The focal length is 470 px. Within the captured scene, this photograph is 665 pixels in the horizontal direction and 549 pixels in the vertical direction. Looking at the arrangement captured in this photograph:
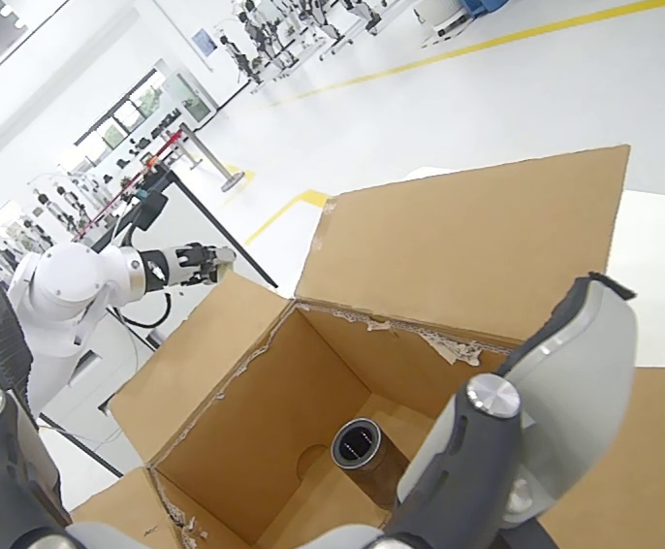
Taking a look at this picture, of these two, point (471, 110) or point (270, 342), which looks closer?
point (270, 342)

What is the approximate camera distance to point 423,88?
3.138m

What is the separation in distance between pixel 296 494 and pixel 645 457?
0.338 meters

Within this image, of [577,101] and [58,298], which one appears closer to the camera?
[58,298]

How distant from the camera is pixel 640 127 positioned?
1697 mm

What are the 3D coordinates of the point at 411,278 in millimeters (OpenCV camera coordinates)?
(61, 5, 400)

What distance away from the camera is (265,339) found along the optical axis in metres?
0.504

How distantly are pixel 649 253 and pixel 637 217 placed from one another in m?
0.060

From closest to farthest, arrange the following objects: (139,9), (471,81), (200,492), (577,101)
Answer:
(200,492) → (577,101) → (471,81) → (139,9)

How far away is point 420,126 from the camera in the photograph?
276.0cm

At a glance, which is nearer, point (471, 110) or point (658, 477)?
point (658, 477)

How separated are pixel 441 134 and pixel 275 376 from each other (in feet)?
7.391

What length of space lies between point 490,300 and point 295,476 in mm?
337

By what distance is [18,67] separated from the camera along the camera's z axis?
491.4 centimetres

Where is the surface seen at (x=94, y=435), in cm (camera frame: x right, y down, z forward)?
(-62.4, 43.7, 121.5)

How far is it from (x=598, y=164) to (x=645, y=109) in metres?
1.776

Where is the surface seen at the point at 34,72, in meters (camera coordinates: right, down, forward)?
(-3.597, -2.414, 4.988)

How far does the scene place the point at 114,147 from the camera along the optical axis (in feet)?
17.114

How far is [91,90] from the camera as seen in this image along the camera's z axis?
209.56 inches

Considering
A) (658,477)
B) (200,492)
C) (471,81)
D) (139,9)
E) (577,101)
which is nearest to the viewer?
(658,477)

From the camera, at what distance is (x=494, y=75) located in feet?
8.731

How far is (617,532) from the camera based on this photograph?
1.092ft

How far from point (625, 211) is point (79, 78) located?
6235mm
